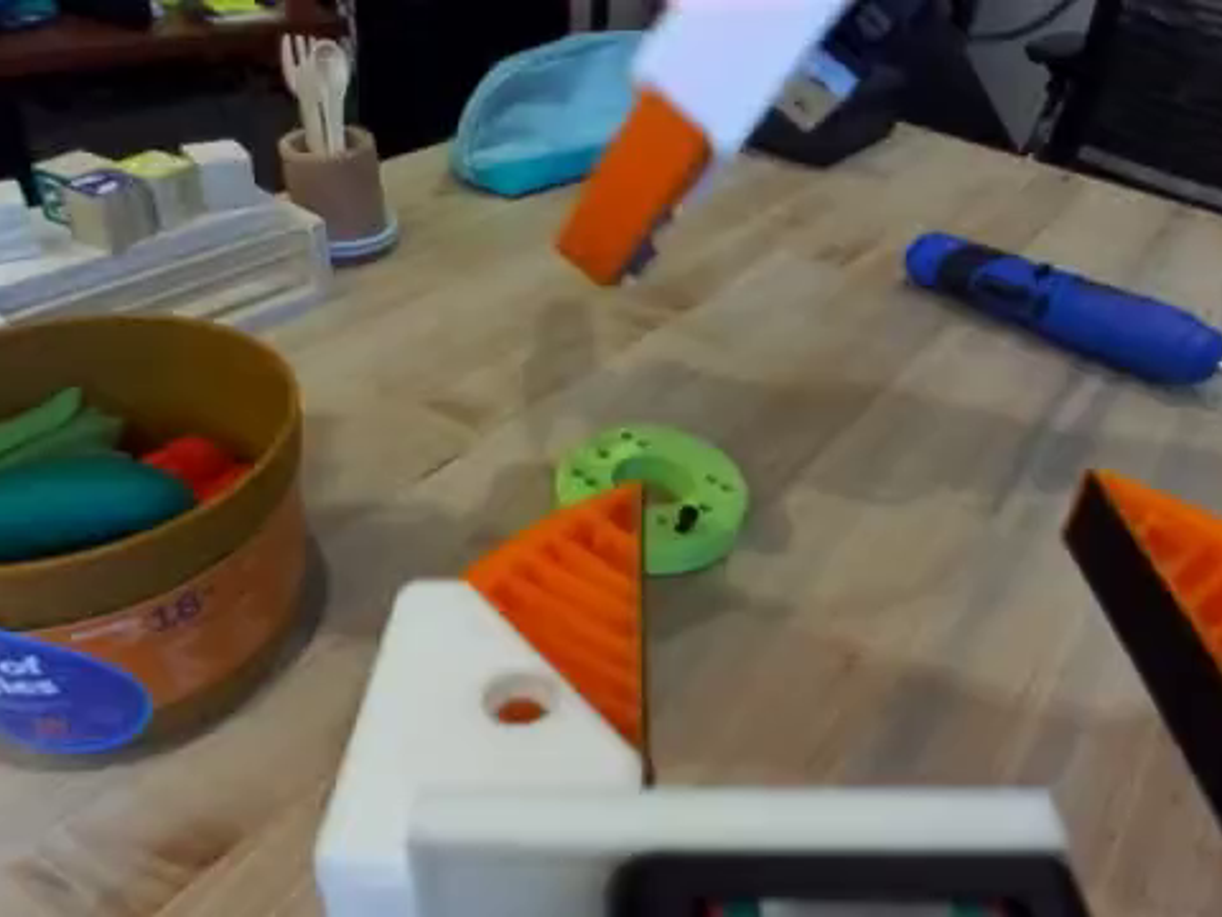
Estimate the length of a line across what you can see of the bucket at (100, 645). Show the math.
Physical size ≈ 15.3 cm
Edges: (57, 321), (75, 751)
Size in pixels = √((75 − 57)² + (751 − 321)²) = 430 px
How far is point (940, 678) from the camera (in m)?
0.373
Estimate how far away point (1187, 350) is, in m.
0.552
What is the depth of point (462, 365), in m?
0.519
